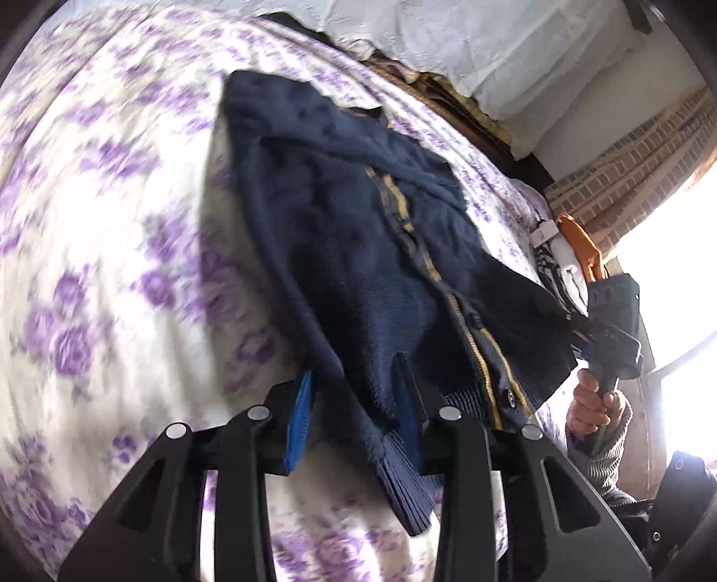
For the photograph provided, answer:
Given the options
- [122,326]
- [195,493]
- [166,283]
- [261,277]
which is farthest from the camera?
[261,277]

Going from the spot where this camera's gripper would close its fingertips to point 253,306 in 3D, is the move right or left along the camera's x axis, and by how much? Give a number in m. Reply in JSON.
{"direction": "left", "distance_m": 0.052}

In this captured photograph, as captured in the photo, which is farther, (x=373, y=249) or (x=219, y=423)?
(x=373, y=249)

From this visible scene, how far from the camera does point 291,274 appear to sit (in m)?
0.153

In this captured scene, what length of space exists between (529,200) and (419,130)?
1.517 feet

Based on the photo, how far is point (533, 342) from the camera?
216 mm

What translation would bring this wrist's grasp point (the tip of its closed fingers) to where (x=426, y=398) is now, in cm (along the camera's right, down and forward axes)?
(2.5, 0.1, -4.4)

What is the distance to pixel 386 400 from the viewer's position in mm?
142

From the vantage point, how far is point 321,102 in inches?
10.02

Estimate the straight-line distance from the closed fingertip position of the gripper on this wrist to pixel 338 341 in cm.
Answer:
2.3

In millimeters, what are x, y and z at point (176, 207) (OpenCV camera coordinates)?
(-96, -47, 122)

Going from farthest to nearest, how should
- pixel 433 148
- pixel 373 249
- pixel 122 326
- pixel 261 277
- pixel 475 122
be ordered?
pixel 475 122, pixel 433 148, pixel 373 249, pixel 261 277, pixel 122 326

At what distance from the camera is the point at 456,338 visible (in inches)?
7.32

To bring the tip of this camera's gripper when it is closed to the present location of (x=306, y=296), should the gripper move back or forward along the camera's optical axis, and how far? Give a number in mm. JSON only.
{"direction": "forward", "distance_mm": 23}

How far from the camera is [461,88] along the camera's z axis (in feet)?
1.847

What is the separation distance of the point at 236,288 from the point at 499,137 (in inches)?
40.32

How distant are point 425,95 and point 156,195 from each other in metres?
0.792

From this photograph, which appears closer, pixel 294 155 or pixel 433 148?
pixel 294 155

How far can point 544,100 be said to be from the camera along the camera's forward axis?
0.614 meters

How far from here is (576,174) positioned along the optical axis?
2.267 ft

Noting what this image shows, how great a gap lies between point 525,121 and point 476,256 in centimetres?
86.6

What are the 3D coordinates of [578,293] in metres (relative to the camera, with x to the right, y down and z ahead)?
(0.505, -0.002, 0.469)

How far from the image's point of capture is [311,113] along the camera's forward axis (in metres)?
0.236

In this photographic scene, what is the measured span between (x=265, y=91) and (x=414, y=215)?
0.199 metres

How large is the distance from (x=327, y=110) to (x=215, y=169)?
0.166 metres

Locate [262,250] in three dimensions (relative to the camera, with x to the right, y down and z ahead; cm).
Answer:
(-5.1, -2.5, 14.7)
